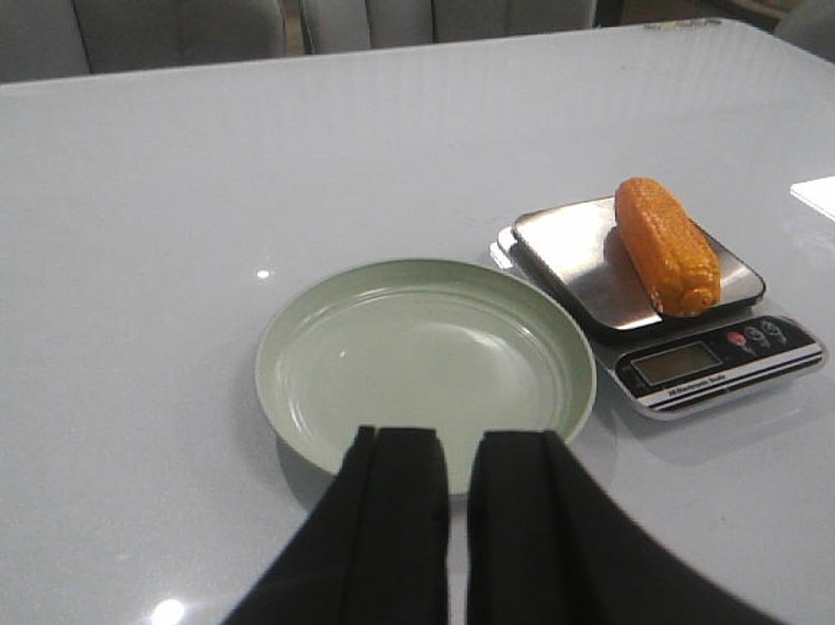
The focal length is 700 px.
Does the corn measure less than 89 mm from side to side? -> yes
dist the corn at [676, 262] to the scale at [679, 367] (mm)? -> In the real scene, the corn at [676, 262] and the scale at [679, 367] are separated by 63 mm, point to point.
The corn is how far from the camera (mm)? -> The distance between the lens and the corn is 422 mm.
Estimate depth: the scale. Use mm. -> From the lens, the scale is about 426 mm away.
